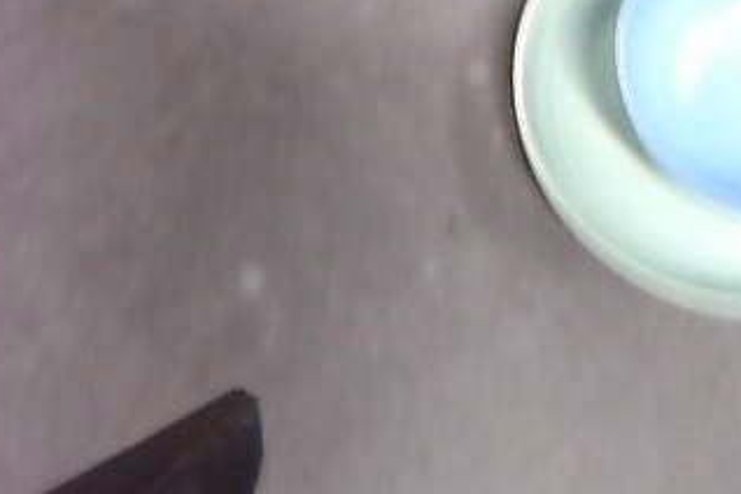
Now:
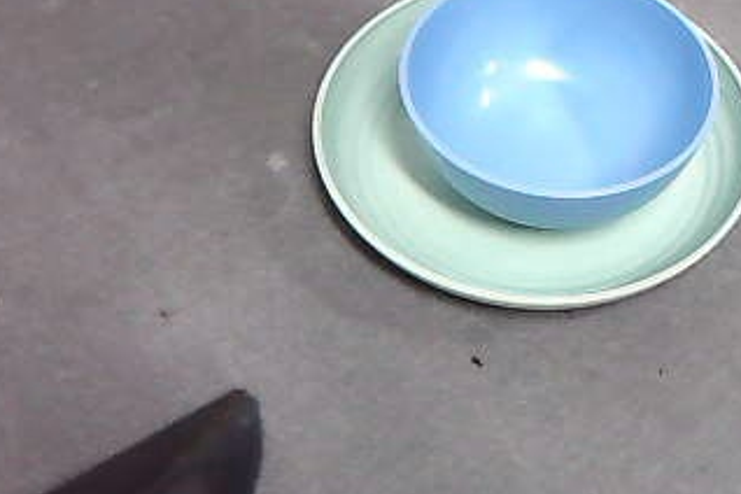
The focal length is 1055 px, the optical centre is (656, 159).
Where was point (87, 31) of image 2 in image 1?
[9, 95]
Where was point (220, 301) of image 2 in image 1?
hidden
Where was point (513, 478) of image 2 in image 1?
out of view
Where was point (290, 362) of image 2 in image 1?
out of view
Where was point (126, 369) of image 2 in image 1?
out of view
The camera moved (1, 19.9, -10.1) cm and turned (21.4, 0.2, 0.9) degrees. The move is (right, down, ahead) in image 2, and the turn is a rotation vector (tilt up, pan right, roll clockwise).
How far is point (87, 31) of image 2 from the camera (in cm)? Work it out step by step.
Same point in image 1: (9, 95)
Lens distortion: small
Without the rotation = (9, 95) rotated by (-21.4, -0.2, -0.9) degrees = (-27, 512)
Parallax in y = 512 - 31 = 481 px
Pixels from centre = 512 - 159 = 353 px
Depth = (focal length * move down - pixels from centre * move ahead) / parallax = (1055 * 19.9 - 353 * (-10.1)) / 481 = (20994.5 - (-3565.3)) / 481 = 24559.8 / 481 = 51.1 cm
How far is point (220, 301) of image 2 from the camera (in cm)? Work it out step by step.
Same point in image 1: hidden, so can't triangulate
Estimated depth ≈ 42.6 cm
